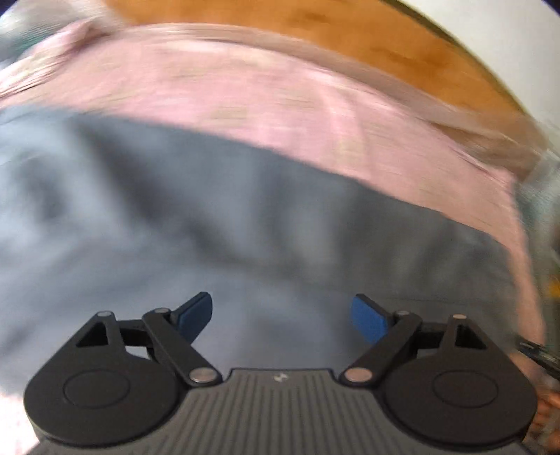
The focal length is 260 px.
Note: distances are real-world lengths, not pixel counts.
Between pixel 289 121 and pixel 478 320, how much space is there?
1.294ft

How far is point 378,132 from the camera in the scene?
0.400 meters

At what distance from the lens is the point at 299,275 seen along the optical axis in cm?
22.6

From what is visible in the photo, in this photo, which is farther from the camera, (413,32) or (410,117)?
(410,117)

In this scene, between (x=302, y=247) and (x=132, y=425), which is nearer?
(x=132, y=425)

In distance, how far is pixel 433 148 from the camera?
455 millimetres

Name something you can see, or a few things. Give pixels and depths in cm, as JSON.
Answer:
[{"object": "wooden headboard", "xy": [350, 46], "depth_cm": 39.2}, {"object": "grey-blue garment", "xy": [217, 228], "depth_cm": 22.1}, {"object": "pink patterned bedcover", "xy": [266, 102], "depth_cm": 33.9}]

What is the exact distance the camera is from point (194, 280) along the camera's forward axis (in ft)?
0.642

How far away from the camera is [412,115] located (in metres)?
0.485

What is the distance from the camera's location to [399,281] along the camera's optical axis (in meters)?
0.263

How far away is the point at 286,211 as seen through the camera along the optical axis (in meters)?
0.251

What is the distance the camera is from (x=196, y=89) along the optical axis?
1.021ft

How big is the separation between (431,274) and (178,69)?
469 millimetres

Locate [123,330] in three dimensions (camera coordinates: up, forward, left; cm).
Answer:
(-3.6, 8.1, 6.0)

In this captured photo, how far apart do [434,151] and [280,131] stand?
34.8 cm

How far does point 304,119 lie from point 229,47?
0.766 feet

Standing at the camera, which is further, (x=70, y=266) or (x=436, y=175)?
(x=436, y=175)

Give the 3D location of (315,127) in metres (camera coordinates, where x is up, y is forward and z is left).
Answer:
(0.153, 0.345, -0.049)
